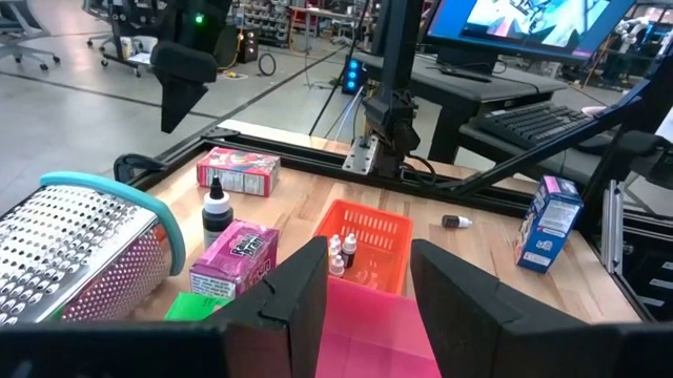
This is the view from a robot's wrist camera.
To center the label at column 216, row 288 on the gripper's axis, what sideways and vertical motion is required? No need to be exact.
The sideways and vertical offset from the gripper's axis to the label at column 216, row 288 is 10 cm left and 9 cm down.
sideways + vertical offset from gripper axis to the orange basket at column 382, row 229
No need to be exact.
The alignment correction needed for the orange basket at column 382, row 229 in the gripper's frame is 5 cm right and 16 cm down.
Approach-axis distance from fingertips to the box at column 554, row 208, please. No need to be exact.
About 32 cm.
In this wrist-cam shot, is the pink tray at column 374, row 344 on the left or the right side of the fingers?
Right, no doubt.
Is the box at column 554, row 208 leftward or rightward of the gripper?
Easy: right.
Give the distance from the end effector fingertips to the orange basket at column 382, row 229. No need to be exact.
37 cm from the fingertips.
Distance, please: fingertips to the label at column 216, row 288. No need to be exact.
Approximately 18 cm.
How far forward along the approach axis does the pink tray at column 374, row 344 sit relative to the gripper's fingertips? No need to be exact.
Around 18 cm forward.
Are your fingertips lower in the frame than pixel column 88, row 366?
No.
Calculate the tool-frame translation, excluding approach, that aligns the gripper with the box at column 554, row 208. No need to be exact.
The alignment correction needed for the box at column 554, row 208 in gripper coordinates is 27 cm right and 12 cm down.
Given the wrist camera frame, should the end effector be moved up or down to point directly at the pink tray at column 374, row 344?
Go down to aim at the pink tray at column 374, row 344.
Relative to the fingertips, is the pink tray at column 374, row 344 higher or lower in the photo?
The pink tray at column 374, row 344 is lower in the photo.
